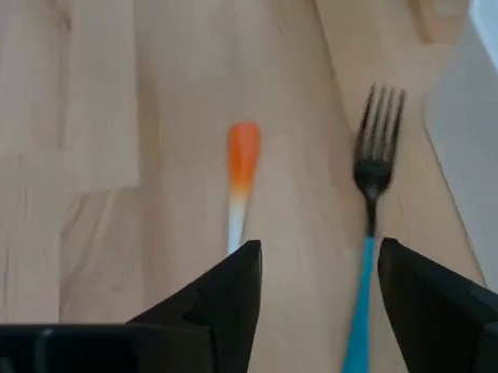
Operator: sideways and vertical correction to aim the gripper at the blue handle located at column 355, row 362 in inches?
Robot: 0.9 right and 3.7 down
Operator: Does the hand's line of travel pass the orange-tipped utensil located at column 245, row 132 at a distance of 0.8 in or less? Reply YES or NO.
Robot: NO
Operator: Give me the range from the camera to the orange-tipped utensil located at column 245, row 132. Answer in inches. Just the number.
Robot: 8.8
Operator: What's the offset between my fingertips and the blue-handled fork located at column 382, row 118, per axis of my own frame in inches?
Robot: 2.0 right, 0.8 up and 5.6 forward
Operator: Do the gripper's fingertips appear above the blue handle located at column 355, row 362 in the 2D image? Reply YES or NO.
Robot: YES
